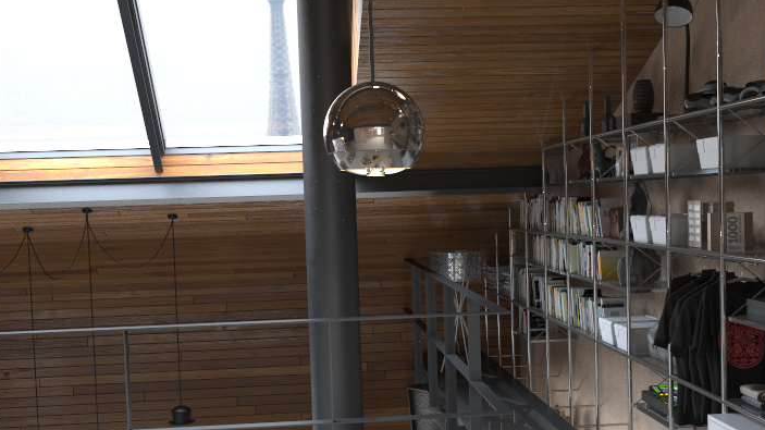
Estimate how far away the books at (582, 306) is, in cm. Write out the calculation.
Opposite edges: (581, 289), (582, 329)
Physical size ≈ 25.8 cm
Size in the image = √((582 - 581)² + (329 - 289)²) = 40 px
Focal length ≈ 970 px
Depth = focal length × physical size / size in the image = 970 × 25.8 / 40 = 625.6 cm
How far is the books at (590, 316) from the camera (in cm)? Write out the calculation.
Opposite edges: (599, 297), (588, 333)
Physical size ≈ 23.0 cm
Size in the image = √((599 - 588)² + (333 - 297)²) = 38 px
Depth = focal length × physical size / size in the image = 970 × 23.0 / 38 = 587.1 cm
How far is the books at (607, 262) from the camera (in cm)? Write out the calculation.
Opposite edges: (608, 248), (608, 279)
Physical size ≈ 17.7 cm
Size in the image = 279 - 248 = 31 px
Depth = focal length × physical size / size in the image = 970 × 17.7 / 31 = 553.8 cm
